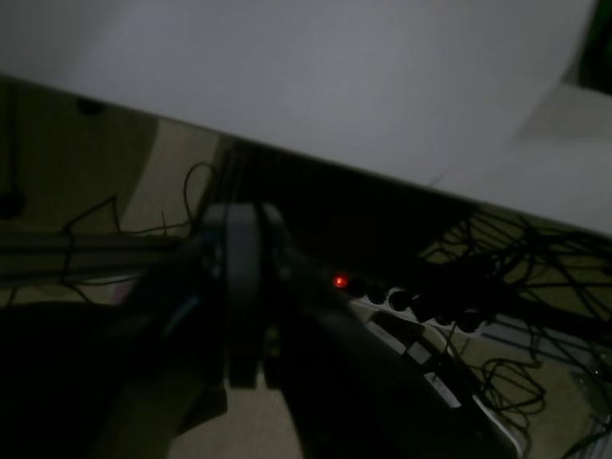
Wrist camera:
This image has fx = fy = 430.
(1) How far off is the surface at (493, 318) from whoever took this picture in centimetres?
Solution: The camera is 85.8 centimetres from the surface at (493, 318).
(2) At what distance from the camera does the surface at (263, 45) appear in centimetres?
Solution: That's 23.1 centimetres.
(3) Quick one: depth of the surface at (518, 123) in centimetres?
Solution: The camera is 20.5 centimetres from the surface at (518, 123).
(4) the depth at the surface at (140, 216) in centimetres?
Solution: Maybe 106.6 centimetres.
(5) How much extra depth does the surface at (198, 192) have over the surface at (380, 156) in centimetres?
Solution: Roughly 81.2 centimetres.
